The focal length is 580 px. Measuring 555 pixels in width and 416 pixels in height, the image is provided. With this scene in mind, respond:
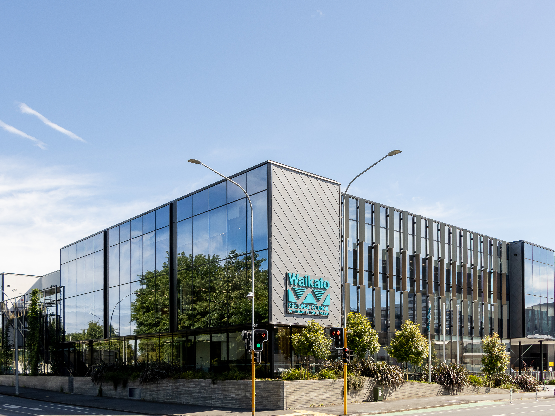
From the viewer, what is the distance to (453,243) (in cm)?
5204

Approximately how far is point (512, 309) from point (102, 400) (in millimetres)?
40125

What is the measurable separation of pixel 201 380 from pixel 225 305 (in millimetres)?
4547

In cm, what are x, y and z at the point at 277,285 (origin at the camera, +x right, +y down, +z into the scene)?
(0, 432, 3224)

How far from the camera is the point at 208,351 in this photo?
3679 cm

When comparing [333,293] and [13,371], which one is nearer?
[333,293]

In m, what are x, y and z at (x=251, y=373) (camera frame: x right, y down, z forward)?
(-1.28, 8.28, 28.99)

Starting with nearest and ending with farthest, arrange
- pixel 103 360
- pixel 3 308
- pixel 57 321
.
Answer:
1. pixel 103 360
2. pixel 57 321
3. pixel 3 308

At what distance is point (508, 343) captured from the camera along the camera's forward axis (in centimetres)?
5689

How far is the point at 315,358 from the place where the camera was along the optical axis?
108 ft

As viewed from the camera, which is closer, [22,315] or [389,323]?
[389,323]

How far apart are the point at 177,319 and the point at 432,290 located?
21.6 meters

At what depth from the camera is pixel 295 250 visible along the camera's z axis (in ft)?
111

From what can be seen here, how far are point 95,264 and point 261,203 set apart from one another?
2324 cm

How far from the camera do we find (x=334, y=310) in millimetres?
35328

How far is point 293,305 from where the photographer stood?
3282 centimetres

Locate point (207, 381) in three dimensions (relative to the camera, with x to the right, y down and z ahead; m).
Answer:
(-3.96, 9.85, 32.79)

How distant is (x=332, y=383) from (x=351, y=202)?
15012 mm

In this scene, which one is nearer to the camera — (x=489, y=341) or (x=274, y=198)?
(x=274, y=198)

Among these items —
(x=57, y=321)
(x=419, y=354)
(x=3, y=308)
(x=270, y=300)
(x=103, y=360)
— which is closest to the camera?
(x=270, y=300)

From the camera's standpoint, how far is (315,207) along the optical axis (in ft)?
117

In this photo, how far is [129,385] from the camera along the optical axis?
1542 inches

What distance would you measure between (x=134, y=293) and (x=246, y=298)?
14125 millimetres
